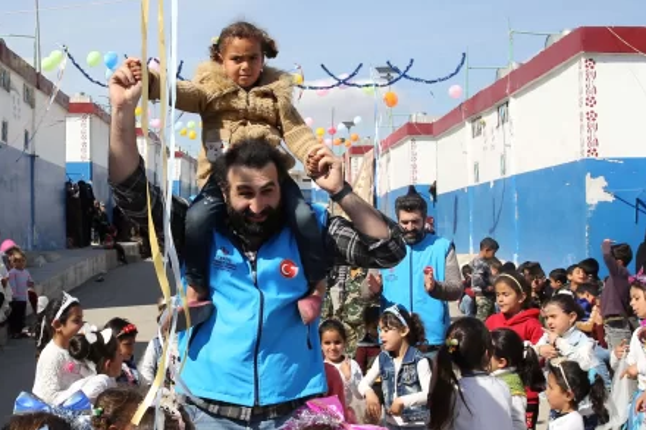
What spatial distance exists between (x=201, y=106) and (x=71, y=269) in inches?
565

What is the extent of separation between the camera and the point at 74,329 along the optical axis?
5.32 metres

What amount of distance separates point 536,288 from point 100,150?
21370 mm

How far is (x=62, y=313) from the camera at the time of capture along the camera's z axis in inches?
209

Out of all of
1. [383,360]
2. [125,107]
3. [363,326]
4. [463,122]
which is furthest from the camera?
[463,122]

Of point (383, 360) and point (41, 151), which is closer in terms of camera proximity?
point (383, 360)

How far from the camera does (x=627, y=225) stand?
47.1ft

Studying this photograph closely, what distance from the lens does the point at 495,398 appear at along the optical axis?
3892 mm

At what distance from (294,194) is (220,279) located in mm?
353

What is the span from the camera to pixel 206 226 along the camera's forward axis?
284cm

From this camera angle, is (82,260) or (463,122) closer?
(82,260)

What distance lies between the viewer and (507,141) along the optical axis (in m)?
18.8

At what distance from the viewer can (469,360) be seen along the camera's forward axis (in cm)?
394

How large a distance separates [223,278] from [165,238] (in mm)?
483

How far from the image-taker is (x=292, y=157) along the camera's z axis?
315cm

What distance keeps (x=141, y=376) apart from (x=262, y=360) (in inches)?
85.7

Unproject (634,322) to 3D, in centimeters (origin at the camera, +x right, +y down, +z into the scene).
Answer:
(264, 91, 834)

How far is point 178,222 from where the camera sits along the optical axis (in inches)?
114

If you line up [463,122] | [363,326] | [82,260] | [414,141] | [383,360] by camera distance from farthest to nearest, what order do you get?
1. [414,141]
2. [463,122]
3. [82,260]
4. [363,326]
5. [383,360]

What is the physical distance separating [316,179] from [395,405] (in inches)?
88.5

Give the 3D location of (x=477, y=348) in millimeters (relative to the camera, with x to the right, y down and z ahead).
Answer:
(627, 549, 3954)

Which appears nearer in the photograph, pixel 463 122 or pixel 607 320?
pixel 607 320

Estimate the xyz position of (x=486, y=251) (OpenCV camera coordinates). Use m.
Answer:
(1.98, 0.45, 11.84)
